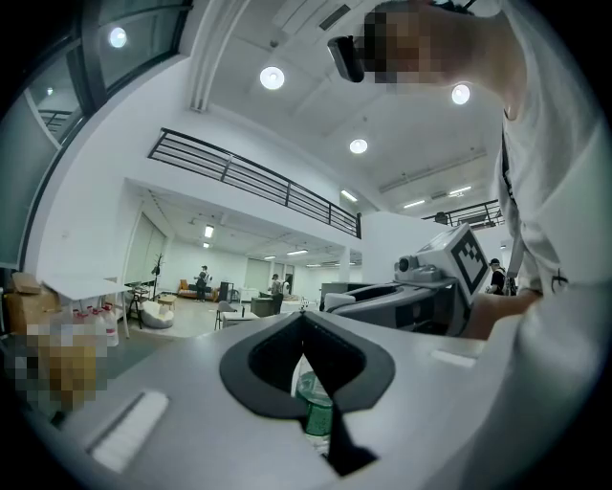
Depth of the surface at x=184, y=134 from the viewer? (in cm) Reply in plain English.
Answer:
From where the picture was taken, the surface at x=184, y=134 is about 203.0 cm away.
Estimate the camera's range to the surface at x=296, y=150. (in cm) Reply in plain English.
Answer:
The surface at x=296, y=150 lies at roughly 393.1 cm from the camera.
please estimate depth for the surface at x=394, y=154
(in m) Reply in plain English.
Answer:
The surface at x=394, y=154 is at a depth of 4.457 m.
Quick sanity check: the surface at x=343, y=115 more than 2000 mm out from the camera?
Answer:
Yes
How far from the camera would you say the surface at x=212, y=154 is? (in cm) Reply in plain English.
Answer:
The distance between the lens and the surface at x=212, y=154 is 244.8 cm.
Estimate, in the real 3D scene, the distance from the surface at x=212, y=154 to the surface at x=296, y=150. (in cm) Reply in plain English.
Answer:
A straight line from the surface at x=212, y=154 to the surface at x=296, y=150 would be 244.0 cm long.
